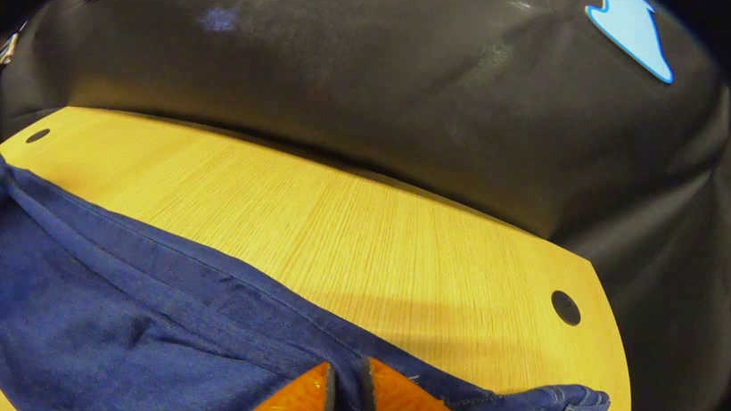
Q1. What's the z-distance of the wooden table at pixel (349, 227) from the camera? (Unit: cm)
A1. approx. 24.9 cm

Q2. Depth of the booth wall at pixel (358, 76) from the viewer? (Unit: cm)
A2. approx. 26.8 cm

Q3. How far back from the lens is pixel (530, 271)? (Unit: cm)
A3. approx. 28.1 cm

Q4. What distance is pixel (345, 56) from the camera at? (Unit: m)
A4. approx. 0.255 m

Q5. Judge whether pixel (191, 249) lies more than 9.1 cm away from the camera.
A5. yes

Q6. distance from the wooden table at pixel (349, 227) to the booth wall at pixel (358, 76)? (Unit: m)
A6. approx. 0.176 m

